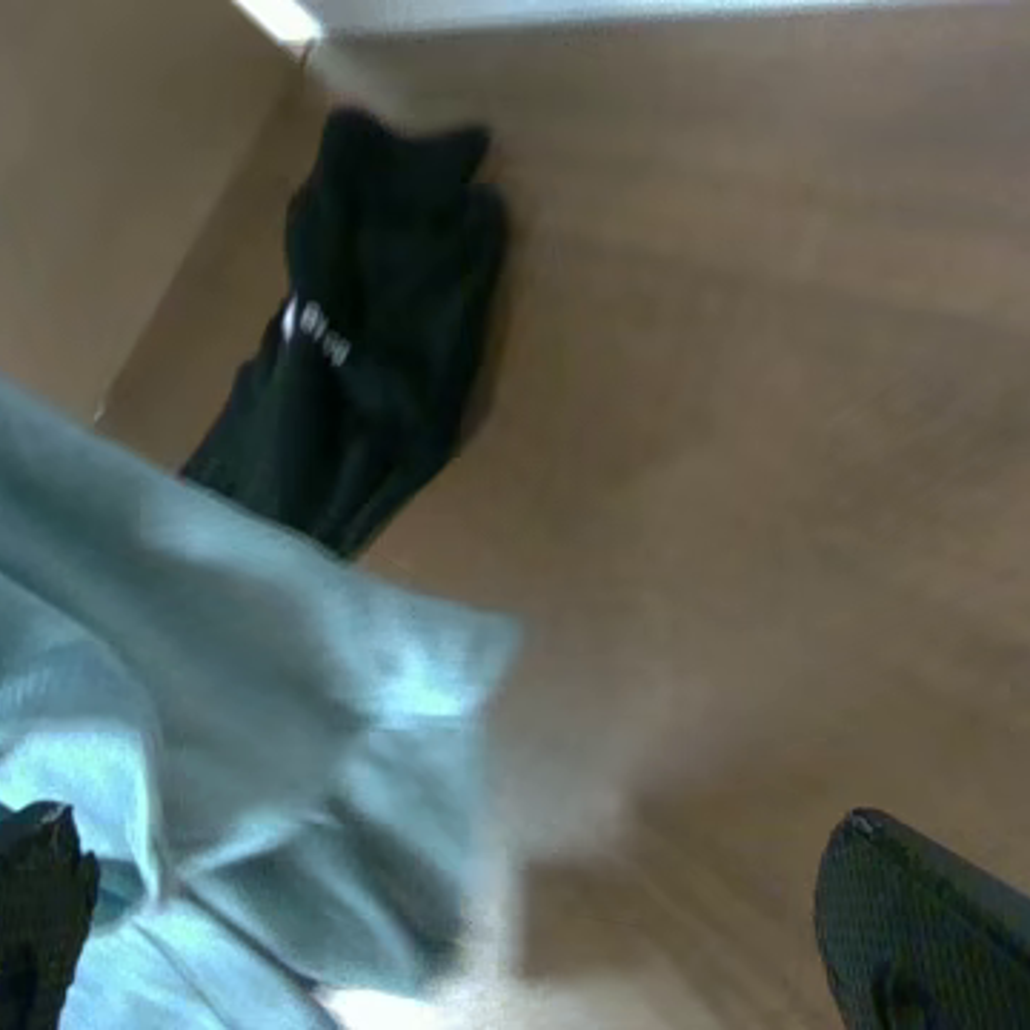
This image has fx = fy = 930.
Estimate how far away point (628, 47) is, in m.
0.564
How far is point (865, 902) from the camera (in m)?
0.085
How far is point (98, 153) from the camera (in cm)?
83.6
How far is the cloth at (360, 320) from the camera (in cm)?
58.3
